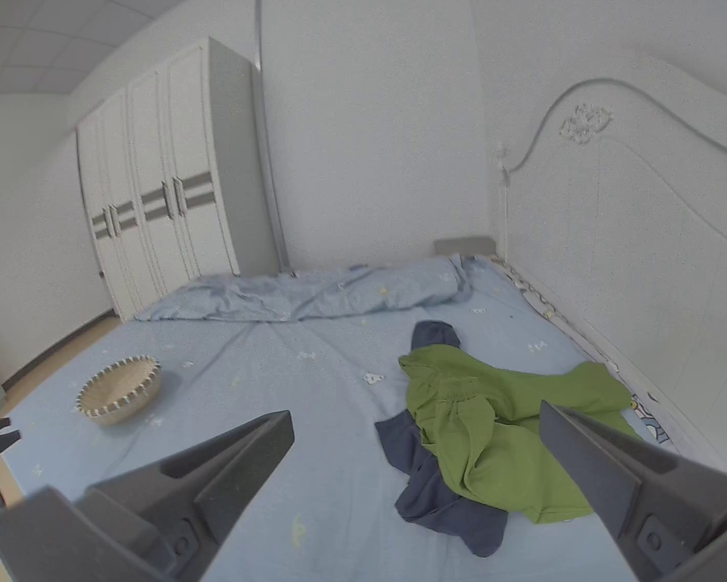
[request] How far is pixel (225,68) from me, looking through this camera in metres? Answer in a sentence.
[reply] By my estimate, pixel (225,68) is 1.30 m from the camera.
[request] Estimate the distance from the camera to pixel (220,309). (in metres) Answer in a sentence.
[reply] In camera coordinates, pixel (220,309) has a depth of 1.08 m.
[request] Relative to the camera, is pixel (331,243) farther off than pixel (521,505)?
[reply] yes
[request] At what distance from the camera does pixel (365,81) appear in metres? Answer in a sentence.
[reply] Pixel (365,81) appears at a camera distance of 1.49 m.
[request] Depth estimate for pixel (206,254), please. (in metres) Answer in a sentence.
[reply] From the viewpoint of this photo, pixel (206,254) is 1.60 m away.
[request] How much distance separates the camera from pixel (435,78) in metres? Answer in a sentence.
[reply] The depth of pixel (435,78) is 1.40 m.
